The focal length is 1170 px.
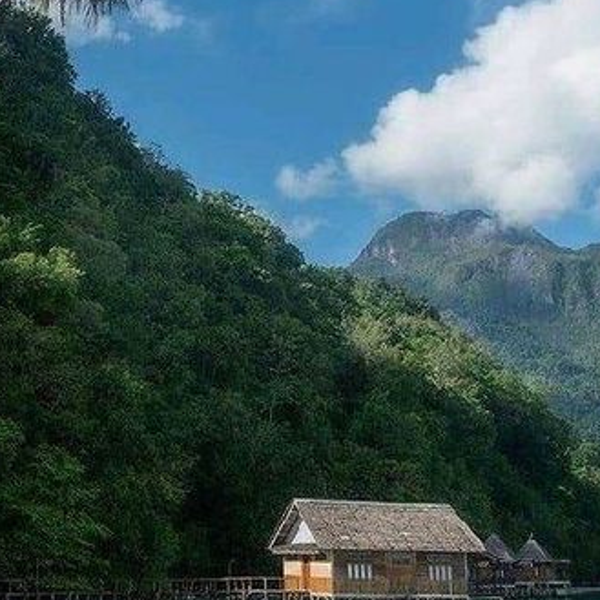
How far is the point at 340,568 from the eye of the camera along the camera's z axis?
53.0 metres

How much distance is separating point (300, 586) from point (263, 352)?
2099 cm

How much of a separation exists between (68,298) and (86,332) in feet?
10.1

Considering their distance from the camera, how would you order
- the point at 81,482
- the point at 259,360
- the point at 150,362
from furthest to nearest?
the point at 259,360
the point at 150,362
the point at 81,482

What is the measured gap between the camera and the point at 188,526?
6099 centimetres

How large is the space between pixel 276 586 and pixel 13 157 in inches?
1054

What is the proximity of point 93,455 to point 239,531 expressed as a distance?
14260mm

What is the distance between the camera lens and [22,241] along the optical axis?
50656 millimetres

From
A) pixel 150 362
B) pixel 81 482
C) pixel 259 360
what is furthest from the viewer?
pixel 259 360

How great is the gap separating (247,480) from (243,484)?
0.45 meters

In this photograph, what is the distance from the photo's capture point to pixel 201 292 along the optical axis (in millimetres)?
70453

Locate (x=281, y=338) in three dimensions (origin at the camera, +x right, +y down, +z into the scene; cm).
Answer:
(-112, 239, 7337)

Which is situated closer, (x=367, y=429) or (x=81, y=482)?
(x=81, y=482)

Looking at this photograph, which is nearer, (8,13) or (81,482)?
(81,482)

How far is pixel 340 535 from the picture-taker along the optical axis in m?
53.0

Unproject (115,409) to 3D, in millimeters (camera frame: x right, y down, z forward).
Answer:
(-8090, 4809, 52148)

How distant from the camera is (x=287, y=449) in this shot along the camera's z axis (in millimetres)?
65183

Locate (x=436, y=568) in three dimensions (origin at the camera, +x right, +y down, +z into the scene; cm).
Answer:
(652, 1275, 5578)

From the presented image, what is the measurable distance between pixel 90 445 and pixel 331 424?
93.7 feet

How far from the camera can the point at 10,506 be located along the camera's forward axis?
4371cm

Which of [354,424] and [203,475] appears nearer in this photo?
[203,475]

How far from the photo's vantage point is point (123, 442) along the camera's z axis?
52173mm

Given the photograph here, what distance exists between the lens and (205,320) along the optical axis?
7036 cm
